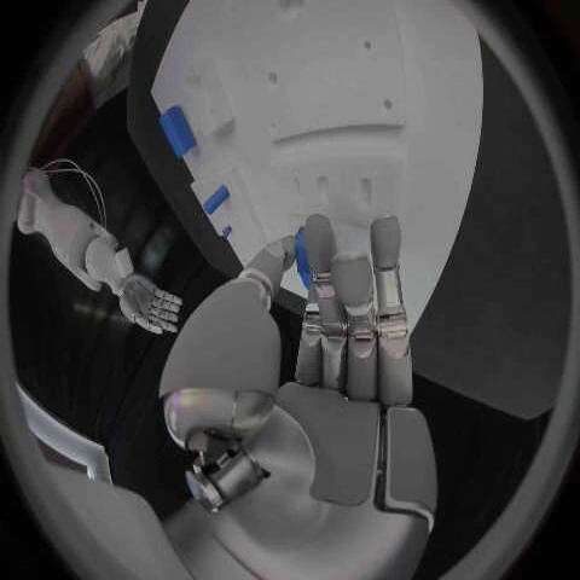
less depth (the surface at x=398, y=197 vs the surface at x=183, y=135) - the surface at x=398, y=197
depth reading for the surface at x=253, y=127 - 13 cm
the surface at x=218, y=152 distance to camera - 17 cm
Euclidean the surface at x=218, y=152–the surface at x=398, y=197 - 21 cm
the surface at x=197, y=187 z-depth - 25 cm
deeper object, the surface at x=285, y=284 vs the surface at x=344, y=158 - the surface at x=285, y=284
